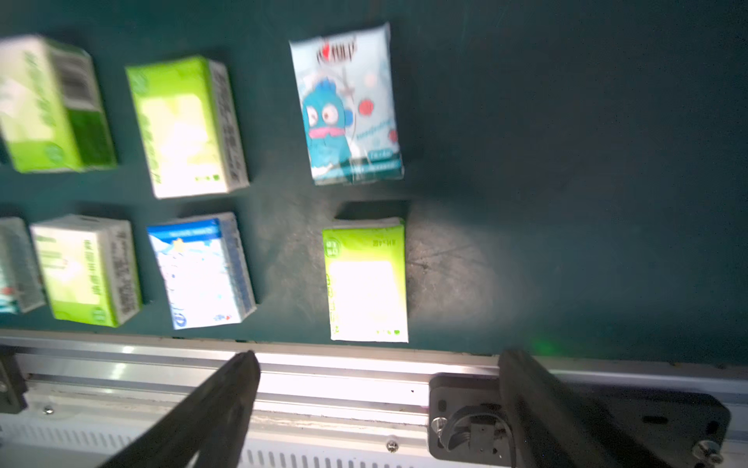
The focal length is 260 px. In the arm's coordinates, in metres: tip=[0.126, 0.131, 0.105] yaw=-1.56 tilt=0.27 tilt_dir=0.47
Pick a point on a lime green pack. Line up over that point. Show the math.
Lime green pack: at (366, 283)
Going straight down, the gripper lands at: (389, 283)
Error right in the picture ≈ -0.015 m
Error up in the picture ≈ 0.000 m
Picture right, in the arm's axes = (cos(yaw), sin(yaw)) = (cos(-1.56), sin(-1.56)) = (0.011, -1.000)
Picture up, in the arm's axes = (-sin(yaw), cos(yaw)) = (1.000, 0.011)
Move = error right × picture right + error up × picture up = -0.015 × (0.011, -1.000) + 0.000 × (1.000, 0.011) = (0.000, 0.015) m
Goal = tip + move = (0.126, 0.131) + (0.000, 0.015) = (0.126, 0.146) m
Length of the move = √(0.000² + 0.015²) = 0.015 m
Lined up before moving (within 0.02 m)? 0.015 < 0.02, so yes
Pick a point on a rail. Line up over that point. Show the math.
Rail: at (323, 376)
Going straight down, the gripper lands at: (389, 283)
Error right in the picture ≈ -0.056 m
Error up in the picture ≈ -0.093 m
Picture right, in the arm's axes = (cos(yaw), sin(yaw)) = (cos(-1.56), sin(-1.56)) = (0.011, -1.000)
Picture up, in the arm's axes = (-sin(yaw), cos(yaw)) = (1.000, 0.011)
Move = error right × picture right + error up × picture up = -0.056 × (0.011, -1.000) + (-0.093) × (1.000, 0.011) = (-0.094, 0.055) m
Goal = tip + move = (0.126, 0.131) + (-0.094, 0.055) = (0.032, 0.186) m
Length of the move = √((-0.094)² + 0.055²) = 0.109 m
Lined up before moving (within 0.02 m)? 0.109 ≥ 0.02, so no
